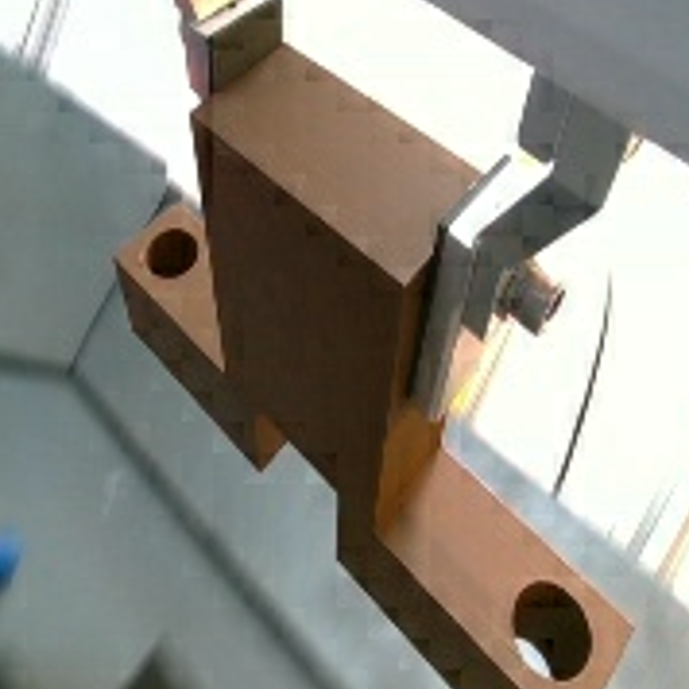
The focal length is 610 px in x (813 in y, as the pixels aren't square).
Prompt: Could you check which is nearer to the camera, point (214,145) or point (687,683)?
Response: Pretty sure it's point (214,145).

Prompt: Could you check which is nearer to the camera, point (210,373) or point (582,1)?
Response: Pretty sure it's point (582,1).

Prompt: Could you check which is nearer to the camera, point (392,605) or point (559,32)?
Response: Pretty sure it's point (559,32).

Prompt: In this picture, how far from the camera is point (516,36)?
Response: 74 millimetres or so.

